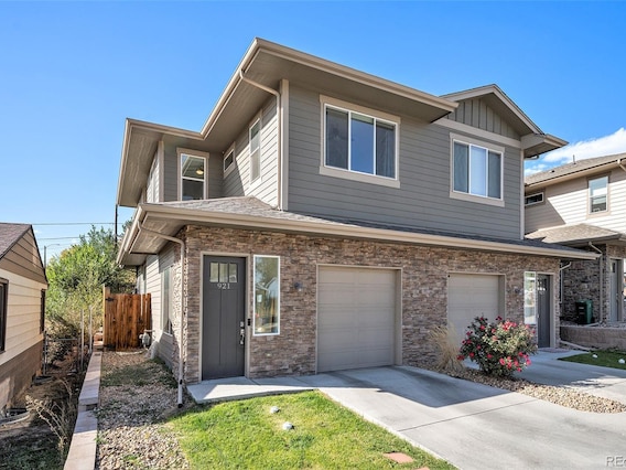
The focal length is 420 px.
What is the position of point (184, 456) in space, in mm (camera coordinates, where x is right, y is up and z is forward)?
(-1375, -2367, 4569)

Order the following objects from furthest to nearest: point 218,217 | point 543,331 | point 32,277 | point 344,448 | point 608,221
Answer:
point 608,221 > point 543,331 > point 32,277 > point 218,217 > point 344,448

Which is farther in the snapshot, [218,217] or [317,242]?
[317,242]

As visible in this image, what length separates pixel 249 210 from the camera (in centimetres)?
747

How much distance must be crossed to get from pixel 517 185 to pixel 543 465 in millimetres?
9166

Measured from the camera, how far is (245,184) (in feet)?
33.2

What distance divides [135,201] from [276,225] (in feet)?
39.4

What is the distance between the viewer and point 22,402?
850 cm

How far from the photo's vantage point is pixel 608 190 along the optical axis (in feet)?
49.8

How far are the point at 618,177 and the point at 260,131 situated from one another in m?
13.4

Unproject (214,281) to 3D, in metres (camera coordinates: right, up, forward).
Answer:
(-1.74, -0.82, 7.50)

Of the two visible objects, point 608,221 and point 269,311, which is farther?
point 608,221

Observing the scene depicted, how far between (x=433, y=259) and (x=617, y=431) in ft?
16.6

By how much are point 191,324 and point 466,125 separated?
8.39 m

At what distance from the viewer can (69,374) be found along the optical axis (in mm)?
11210

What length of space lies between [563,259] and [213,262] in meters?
11.8

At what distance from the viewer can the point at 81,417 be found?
230 inches

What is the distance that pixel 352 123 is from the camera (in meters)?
9.03

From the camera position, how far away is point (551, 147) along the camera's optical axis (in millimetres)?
11903

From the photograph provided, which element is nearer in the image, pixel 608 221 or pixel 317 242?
pixel 317 242

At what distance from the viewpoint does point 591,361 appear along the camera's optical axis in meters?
10.1

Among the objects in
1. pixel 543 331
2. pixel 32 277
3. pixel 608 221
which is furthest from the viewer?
pixel 608 221

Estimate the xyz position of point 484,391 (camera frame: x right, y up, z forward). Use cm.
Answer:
(288, -262, 703)
